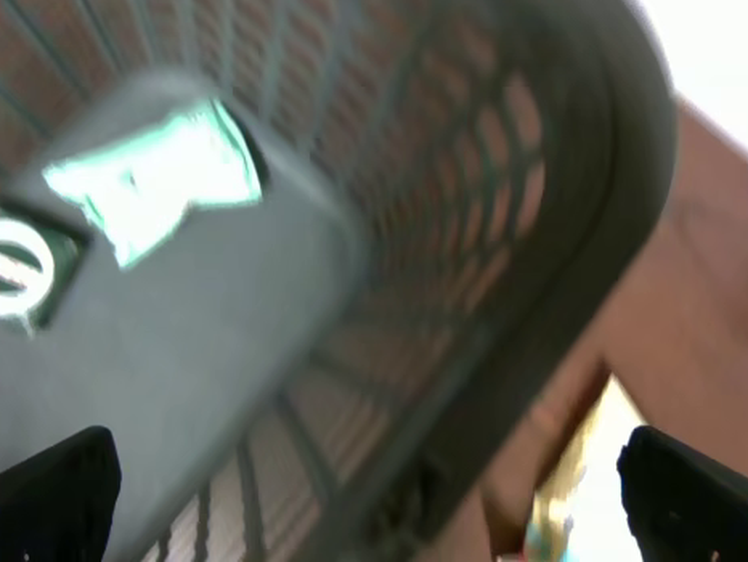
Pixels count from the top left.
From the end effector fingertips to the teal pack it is 29.4 centimeters.
